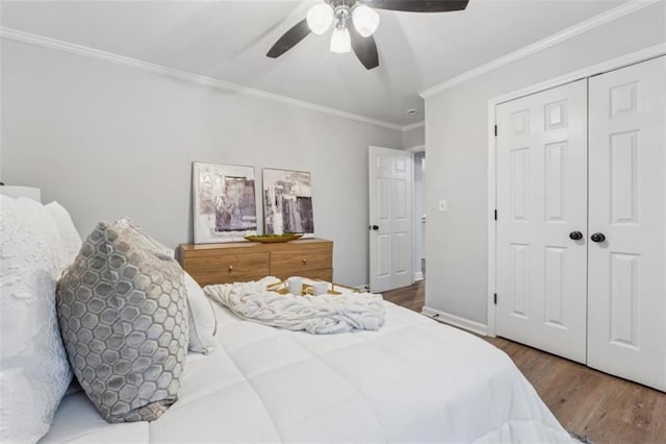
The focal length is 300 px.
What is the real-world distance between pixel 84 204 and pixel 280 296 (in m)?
2.04

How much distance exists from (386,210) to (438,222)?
1106mm

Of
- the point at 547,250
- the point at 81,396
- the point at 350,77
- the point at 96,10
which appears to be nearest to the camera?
the point at 81,396

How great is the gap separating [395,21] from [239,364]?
7.43 feet

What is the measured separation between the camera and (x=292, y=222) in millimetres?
3441

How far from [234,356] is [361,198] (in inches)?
130

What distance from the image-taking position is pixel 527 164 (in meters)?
2.48

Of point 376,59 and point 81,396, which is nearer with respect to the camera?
point 81,396

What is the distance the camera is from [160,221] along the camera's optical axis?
2740mm

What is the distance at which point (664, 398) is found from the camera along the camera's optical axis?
1788 millimetres

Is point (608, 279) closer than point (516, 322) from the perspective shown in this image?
Yes

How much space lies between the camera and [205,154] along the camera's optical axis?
9.72 feet

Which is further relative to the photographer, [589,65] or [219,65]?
[219,65]

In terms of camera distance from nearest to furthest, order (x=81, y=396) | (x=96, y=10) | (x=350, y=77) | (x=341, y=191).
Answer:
(x=81, y=396) → (x=96, y=10) → (x=350, y=77) → (x=341, y=191)

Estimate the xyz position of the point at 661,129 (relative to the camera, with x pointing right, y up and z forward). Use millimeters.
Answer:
(1996, 560, 1843)

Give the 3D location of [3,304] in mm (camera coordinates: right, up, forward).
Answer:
(-623, -157, 574)

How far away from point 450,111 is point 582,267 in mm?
1782

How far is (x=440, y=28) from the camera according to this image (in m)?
2.17

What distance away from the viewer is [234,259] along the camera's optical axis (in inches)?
104

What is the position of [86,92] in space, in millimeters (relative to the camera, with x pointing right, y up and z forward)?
(-1971, 1038, 2428)

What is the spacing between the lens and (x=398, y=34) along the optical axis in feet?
7.35

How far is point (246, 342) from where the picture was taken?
1.12 m

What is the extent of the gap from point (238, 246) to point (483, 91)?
2.62 meters
